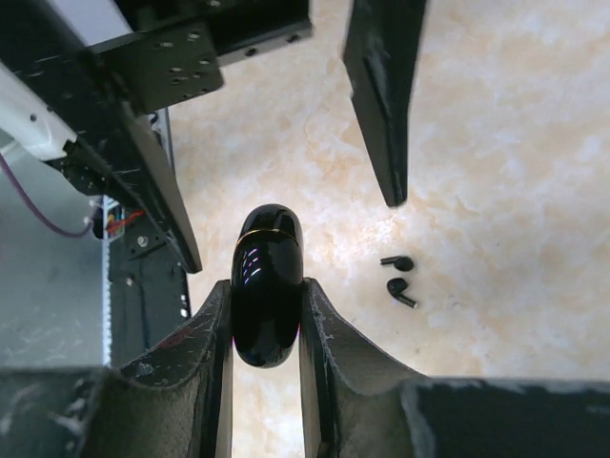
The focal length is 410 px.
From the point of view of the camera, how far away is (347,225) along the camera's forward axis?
1.380ft

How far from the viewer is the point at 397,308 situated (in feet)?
1.207

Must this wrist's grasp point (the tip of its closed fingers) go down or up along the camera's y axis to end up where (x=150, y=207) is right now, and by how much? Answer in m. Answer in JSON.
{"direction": "up", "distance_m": 0.030}

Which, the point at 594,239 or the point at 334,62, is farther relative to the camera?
the point at 334,62

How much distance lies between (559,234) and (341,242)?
0.603 feet

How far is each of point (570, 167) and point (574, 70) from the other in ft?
0.326

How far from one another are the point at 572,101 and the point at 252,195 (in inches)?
12.93

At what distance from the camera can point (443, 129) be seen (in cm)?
41.7

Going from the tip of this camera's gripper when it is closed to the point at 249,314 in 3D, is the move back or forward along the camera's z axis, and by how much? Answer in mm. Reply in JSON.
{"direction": "back", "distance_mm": 25}

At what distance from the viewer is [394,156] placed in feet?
0.536

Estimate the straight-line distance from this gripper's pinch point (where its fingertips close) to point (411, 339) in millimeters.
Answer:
240

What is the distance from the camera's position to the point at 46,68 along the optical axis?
115 millimetres

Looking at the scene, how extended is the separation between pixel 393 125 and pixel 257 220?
6.4 cm

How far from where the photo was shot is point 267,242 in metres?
0.126

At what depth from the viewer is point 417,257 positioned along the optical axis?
14.90 inches

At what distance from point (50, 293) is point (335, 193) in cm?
44.1

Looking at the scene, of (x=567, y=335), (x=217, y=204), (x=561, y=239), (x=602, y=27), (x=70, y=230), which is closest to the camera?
(x=567, y=335)

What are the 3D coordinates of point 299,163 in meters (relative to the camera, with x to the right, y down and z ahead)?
(-0.007, -0.075, 0.477)

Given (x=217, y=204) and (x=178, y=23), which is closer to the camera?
(x=178, y=23)

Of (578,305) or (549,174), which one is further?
(549,174)

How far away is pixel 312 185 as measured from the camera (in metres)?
0.458

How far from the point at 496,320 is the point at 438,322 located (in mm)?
43

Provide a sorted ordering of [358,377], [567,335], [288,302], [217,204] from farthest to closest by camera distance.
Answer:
[217,204] → [567,335] → [288,302] → [358,377]

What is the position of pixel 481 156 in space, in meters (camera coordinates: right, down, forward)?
(0.163, -0.066, 0.389)

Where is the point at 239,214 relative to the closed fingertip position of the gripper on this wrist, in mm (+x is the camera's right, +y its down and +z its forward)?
(-66, -39, 339)

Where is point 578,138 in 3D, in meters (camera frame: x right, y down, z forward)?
(0.231, -0.076, 0.360)

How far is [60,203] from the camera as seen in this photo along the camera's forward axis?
2.140 ft
